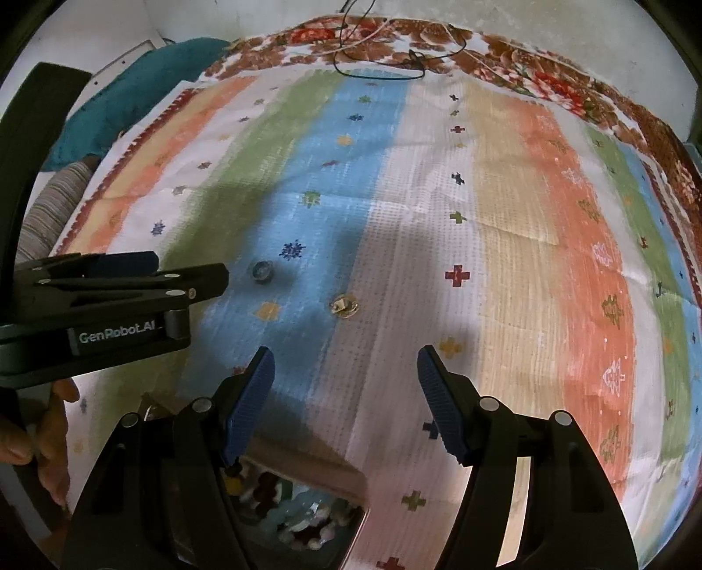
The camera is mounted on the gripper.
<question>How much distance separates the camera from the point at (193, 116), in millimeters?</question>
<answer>That's 403 millimeters.</answer>
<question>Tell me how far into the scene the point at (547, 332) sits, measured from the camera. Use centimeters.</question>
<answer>The camera is 17.7 centimeters from the point at (547, 332).</answer>
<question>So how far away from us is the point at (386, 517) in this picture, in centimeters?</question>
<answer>It's 12.9 centimeters away.</answer>
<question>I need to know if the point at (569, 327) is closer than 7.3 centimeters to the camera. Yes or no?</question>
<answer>no</answer>
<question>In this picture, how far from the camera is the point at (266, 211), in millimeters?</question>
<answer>257 millimeters, roughly.</answer>
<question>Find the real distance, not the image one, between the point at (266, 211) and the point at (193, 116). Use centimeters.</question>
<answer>About 38.9 centimeters, straight-line.</answer>
